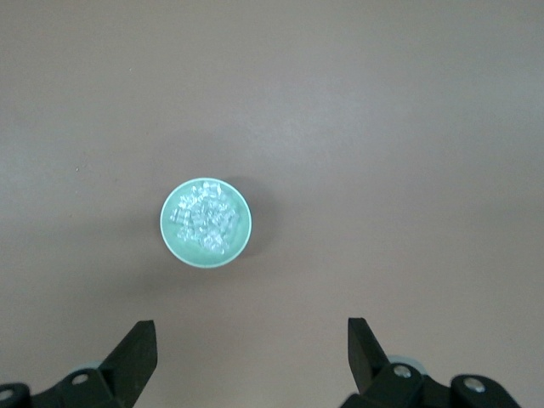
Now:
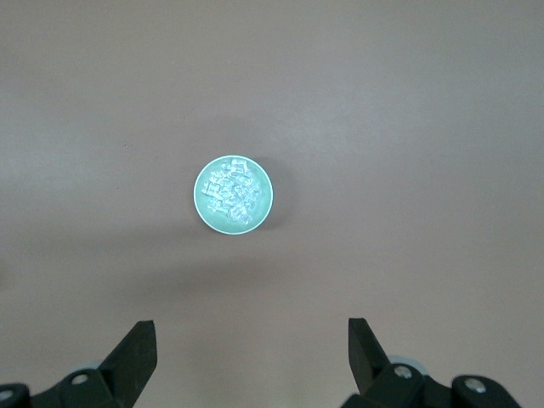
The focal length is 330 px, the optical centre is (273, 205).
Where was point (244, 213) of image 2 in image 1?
[219, 242]
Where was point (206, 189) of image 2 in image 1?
[174, 216]
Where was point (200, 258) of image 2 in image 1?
[171, 292]
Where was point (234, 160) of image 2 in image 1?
[205, 183]
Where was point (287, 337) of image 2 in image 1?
[272, 373]
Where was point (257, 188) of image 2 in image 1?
[234, 212]
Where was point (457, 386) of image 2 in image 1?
on the gripper
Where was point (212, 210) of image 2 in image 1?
[182, 239]
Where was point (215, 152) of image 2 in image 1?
[184, 173]
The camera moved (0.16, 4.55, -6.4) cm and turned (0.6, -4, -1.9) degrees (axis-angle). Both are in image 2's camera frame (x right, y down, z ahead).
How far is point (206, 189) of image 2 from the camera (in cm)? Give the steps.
Match in image 1: (174, 216)
Lens distortion: small
With the camera's turn undone = (174, 216) rotated by (-0.6, 4, 1.9) degrees = (198, 216)
Parallax in y = 216 − 189 = 27 px
Pixels from centre = 216 − 205 = 11 px
Depth = (focal length × move down − pixels from centre × move ahead) ÷ parallax = (330 × 4.55 − 11 × (-6.4)) ÷ 27 = (1501.5 − (-70.4)) ÷ 27 = 1571.9 ÷ 27 = 58.2 cm
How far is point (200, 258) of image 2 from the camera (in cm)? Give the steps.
Match in image 1: (171, 292)
Lens distortion: small
With the camera's turn undone = (171, 292) rotated by (-0.6, 4, 1.9) degrees = (193, 291)
Parallax in y = 291 − 258 = 33 px
Pixels from centre = 291 − 205 = 86 px
Depth = (focal length × move down − pixels from centre × move ahead) ÷ parallax = (330 × 4.55 − 86 × (-6.4)) ÷ 33 = (1501.5 − (-550.4)) ÷ 33 = 2051.9 ÷ 33 = 62.2 cm
